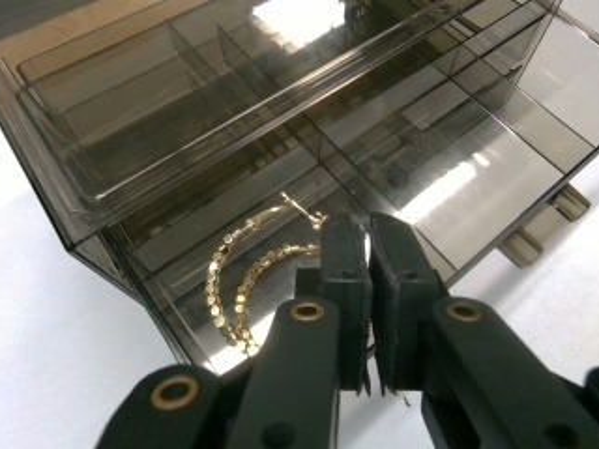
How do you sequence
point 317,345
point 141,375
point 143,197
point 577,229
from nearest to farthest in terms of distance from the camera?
point 317,345
point 143,197
point 141,375
point 577,229

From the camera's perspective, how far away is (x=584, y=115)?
25.0 cm

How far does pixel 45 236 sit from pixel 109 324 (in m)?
0.07

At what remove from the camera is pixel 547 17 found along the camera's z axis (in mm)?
203

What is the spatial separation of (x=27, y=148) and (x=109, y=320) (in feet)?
0.36

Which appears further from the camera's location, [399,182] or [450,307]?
[399,182]

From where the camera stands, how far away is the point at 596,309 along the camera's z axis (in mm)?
194

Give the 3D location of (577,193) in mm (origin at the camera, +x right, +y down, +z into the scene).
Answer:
(90, -10, 127)

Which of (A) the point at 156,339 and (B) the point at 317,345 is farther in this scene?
(A) the point at 156,339

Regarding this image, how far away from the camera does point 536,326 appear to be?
192mm

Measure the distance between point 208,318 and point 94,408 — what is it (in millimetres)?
62

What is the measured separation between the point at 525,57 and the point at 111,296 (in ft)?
0.84

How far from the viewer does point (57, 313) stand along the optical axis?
0.676ft

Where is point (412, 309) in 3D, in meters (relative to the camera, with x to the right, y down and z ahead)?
(0.021, 0.016, 0.075)

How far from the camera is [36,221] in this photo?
23.0 centimetres

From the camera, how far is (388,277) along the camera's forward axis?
7.8 cm

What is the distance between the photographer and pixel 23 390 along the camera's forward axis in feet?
0.62

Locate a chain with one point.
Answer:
(246, 275)
